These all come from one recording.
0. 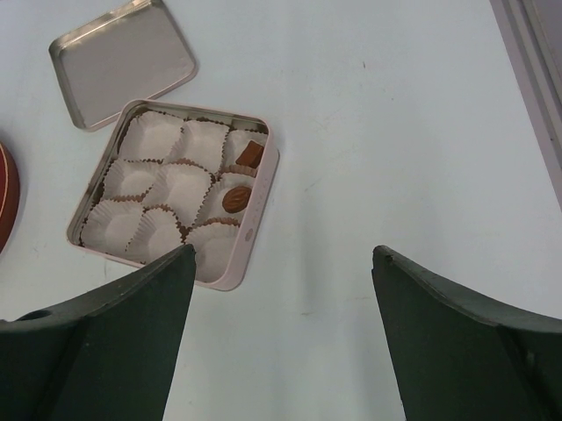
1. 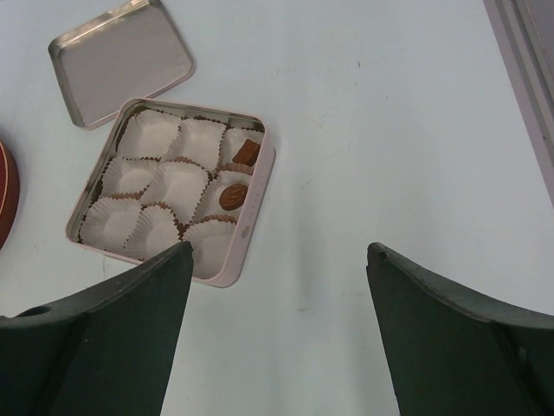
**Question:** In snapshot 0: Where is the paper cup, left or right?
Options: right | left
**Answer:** left

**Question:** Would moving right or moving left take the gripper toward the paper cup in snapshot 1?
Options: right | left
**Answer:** left

